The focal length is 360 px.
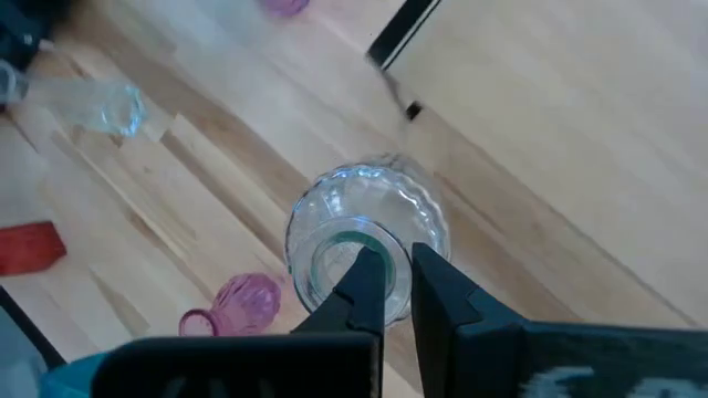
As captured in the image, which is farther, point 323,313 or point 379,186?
point 379,186

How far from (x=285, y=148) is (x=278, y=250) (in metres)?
0.11

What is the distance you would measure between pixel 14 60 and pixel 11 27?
0.148 feet

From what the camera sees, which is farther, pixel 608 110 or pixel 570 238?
pixel 570 238

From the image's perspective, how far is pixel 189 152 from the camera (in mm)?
418

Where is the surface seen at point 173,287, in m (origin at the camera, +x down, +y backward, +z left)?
(0.107, -0.430, 0.227)

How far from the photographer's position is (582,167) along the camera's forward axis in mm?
191

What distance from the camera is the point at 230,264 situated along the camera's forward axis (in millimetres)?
410

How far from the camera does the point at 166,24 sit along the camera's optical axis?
419 mm

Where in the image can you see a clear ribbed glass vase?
(365, 239)

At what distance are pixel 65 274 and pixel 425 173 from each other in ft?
1.59

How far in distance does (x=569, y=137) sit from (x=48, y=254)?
581 mm

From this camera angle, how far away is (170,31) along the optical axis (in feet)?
1.37

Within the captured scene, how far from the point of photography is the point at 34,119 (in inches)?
18.57

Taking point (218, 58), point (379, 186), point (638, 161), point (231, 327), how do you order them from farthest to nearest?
point (218, 58) > point (231, 327) > point (638, 161) > point (379, 186)

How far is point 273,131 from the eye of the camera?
0.39 meters

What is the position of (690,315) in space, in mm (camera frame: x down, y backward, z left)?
(60, -183, -170)

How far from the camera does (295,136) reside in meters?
0.39
